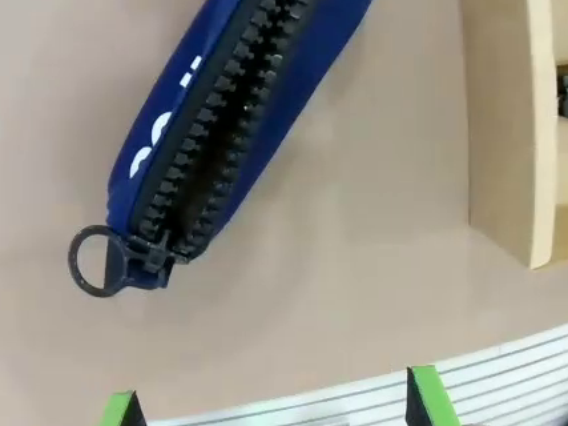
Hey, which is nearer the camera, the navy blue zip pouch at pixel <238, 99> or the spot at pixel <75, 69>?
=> It looks like the navy blue zip pouch at pixel <238, 99> is nearer.
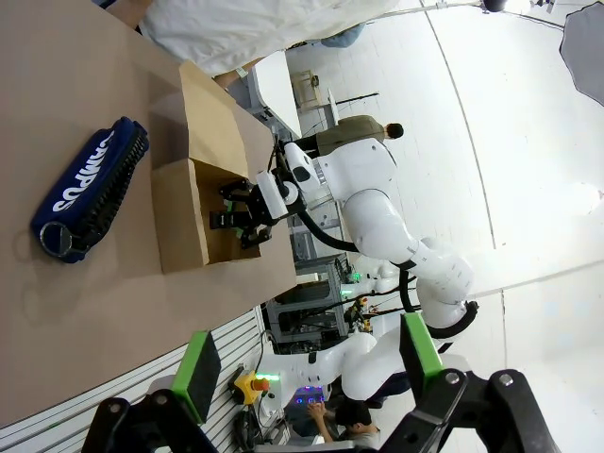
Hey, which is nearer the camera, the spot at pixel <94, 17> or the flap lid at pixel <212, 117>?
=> It looks like the spot at pixel <94, 17> is nearer.
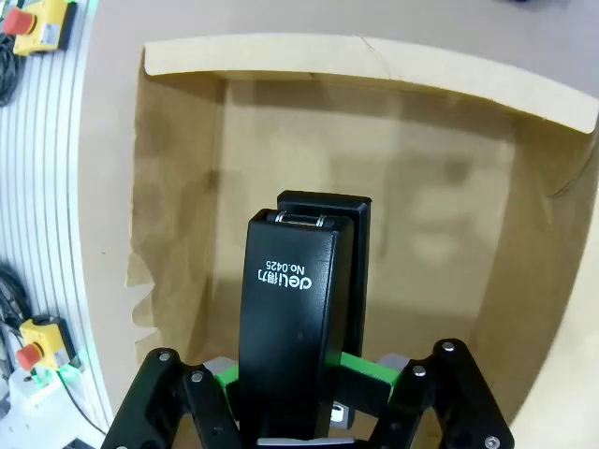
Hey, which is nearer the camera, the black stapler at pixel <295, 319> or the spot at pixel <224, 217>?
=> It looks like the black stapler at pixel <295, 319> is nearer.
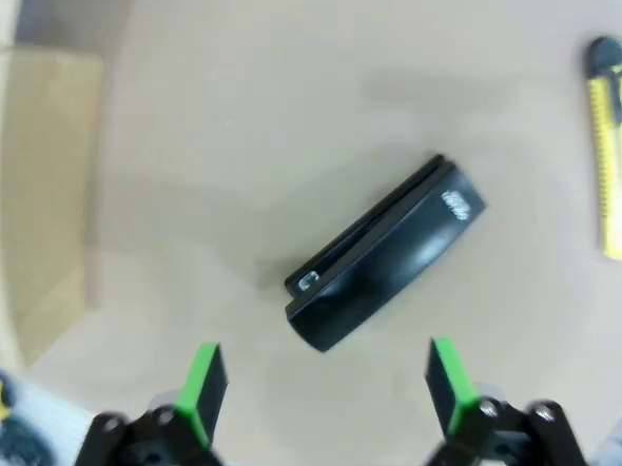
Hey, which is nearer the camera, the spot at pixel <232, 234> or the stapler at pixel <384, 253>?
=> It looks like the stapler at pixel <384, 253> is nearer.
